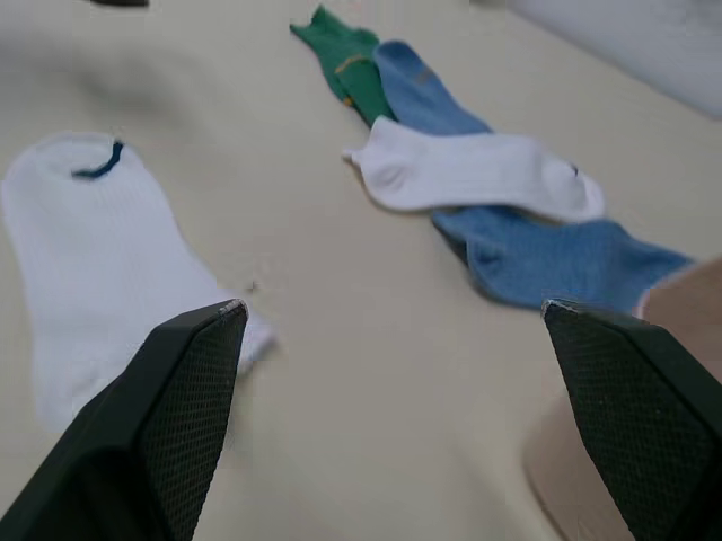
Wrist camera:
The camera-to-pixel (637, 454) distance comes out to 6.9 cm.
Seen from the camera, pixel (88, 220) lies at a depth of 24.7 cm.
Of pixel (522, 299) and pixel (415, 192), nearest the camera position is pixel (522, 299).
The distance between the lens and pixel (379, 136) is 36.2 cm.
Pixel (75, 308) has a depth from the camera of 20.7 cm.
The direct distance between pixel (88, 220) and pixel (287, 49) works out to 31.9 cm.
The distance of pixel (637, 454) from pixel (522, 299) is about 21.3 cm.
